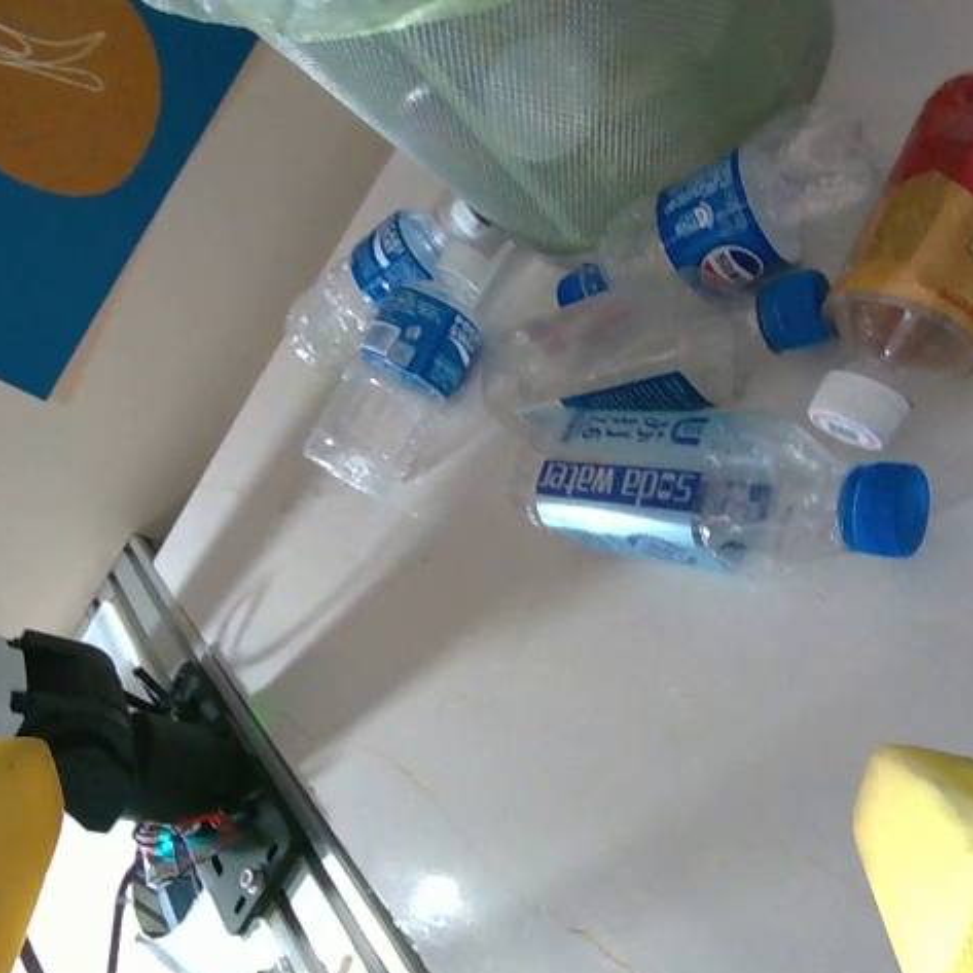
<question>From the wrist camera's view, which side of the blue cap at column 887, row 494 faces toward the gripper: right or left?</question>
<answer>left</answer>
<question>If the wrist turned the camera toward the white cap at column 854, row 410, would it be turning left or right?</question>
<answer>right</answer>
